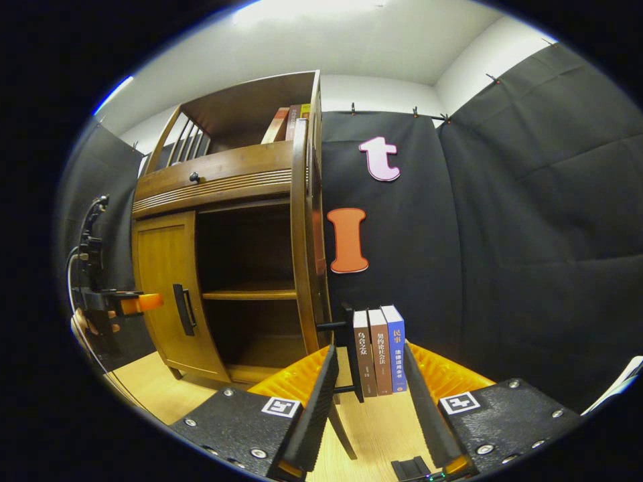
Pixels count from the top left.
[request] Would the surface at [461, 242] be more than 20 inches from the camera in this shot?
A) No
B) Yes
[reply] B) Yes
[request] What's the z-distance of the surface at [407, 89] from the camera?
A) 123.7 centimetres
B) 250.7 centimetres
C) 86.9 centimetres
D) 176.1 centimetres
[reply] D) 176.1 centimetres
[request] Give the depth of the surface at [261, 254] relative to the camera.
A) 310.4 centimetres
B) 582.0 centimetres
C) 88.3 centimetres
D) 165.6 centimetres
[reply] C) 88.3 centimetres
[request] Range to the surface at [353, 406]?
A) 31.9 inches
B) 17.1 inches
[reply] B) 17.1 inches
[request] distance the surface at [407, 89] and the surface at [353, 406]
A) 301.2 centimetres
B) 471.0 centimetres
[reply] A) 301.2 centimetres
